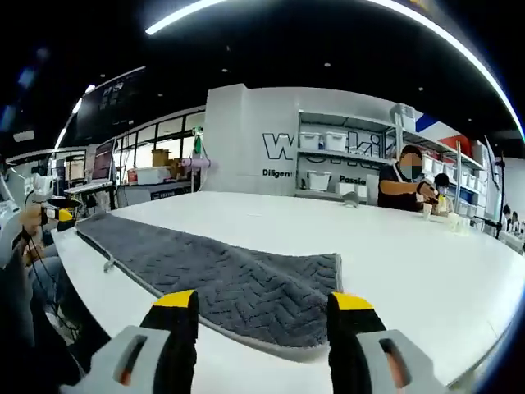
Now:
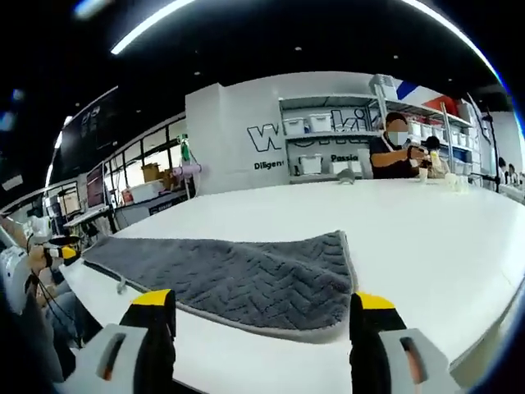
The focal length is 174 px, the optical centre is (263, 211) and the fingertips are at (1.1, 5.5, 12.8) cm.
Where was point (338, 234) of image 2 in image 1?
[334, 257]
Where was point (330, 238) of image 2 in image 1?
[326, 260]
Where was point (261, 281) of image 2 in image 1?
[250, 290]
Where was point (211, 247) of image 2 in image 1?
[206, 245]
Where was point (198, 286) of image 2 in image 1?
[186, 283]
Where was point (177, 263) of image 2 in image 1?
[169, 254]
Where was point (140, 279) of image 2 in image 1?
[129, 262]
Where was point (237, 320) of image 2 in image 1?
[219, 324]
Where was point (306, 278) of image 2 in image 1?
[294, 295]
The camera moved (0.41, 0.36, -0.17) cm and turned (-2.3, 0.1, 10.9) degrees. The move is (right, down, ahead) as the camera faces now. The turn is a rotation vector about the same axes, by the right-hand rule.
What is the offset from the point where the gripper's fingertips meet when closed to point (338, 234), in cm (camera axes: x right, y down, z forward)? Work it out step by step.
In image 1: (334, 257)
Lens distortion: small
Without the rotation = (334, 257) rotated by (2.3, -0.1, -10.9) degrees = (340, 236)
Shift in x = 340 - 338 = 2 px, too small to triangulate
Depth by eye ≈ 24.3 cm
Right of the camera ≈ 11.3 cm
Down from the camera ≈ 3.4 cm
From the fingertips = (right, down, depth) - fingertips = (11.3, 3.4, 24.3) - (1.1, 5.5, 12.8) = (10.2, -2.1, 11.5) cm
Between the fingers? no
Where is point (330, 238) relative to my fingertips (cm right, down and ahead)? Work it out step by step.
In image 1: (326, 260)
Lens distortion: small
Without the rotation = (326, 260) rotated by (2.3, -0.1, -10.9) degrees = (332, 240)
Shift in x = 332 - 330 = 2 px, too small to triangulate
Depth by eye ≈ 24.5 cm
Right of the camera ≈ 10.1 cm
Down from the camera ≈ 4.1 cm
From the fingertips = (right, down, depth) - fingertips = (10.1, 4.1, 24.5) - (1.1, 5.5, 12.8) = (9.0, -1.4, 11.7) cm
Between the fingers? no
